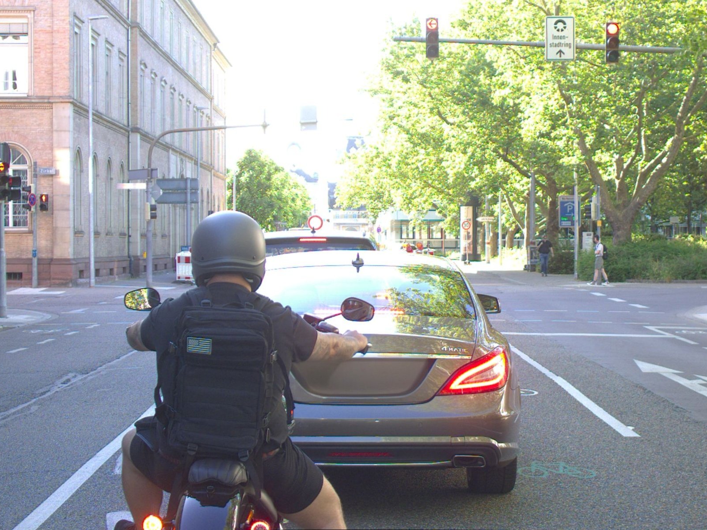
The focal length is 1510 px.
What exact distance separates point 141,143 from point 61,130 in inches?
475

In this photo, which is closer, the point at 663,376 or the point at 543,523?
the point at 543,523

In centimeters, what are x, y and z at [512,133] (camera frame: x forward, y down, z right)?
(7174, -621, 753)

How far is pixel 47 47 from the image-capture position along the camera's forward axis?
1904 inches

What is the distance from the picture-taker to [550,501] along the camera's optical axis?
29.3 feet

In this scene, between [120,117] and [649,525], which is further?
[120,117]

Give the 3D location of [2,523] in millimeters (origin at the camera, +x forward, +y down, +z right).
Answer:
(8341, 1409, -1927)

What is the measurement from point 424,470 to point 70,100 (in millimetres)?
41884

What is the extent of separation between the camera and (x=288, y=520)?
17.1ft

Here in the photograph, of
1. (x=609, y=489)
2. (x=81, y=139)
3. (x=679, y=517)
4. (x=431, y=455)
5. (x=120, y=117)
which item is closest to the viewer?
(x=431, y=455)

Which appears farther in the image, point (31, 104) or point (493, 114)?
point (493, 114)

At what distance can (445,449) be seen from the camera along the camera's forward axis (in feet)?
25.9

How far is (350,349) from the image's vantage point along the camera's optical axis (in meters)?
5.56

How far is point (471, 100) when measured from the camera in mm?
70676

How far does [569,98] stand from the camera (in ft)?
181

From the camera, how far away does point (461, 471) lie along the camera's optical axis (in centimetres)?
797

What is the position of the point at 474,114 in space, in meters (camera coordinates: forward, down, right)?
(70.35, -6.96, 5.61)

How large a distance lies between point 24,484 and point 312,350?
196 inches

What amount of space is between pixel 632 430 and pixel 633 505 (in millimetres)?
3363

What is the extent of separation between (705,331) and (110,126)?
103ft

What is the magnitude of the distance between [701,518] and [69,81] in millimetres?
41966

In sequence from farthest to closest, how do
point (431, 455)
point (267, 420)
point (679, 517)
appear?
point (679, 517) > point (431, 455) > point (267, 420)

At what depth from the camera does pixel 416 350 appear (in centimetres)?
802
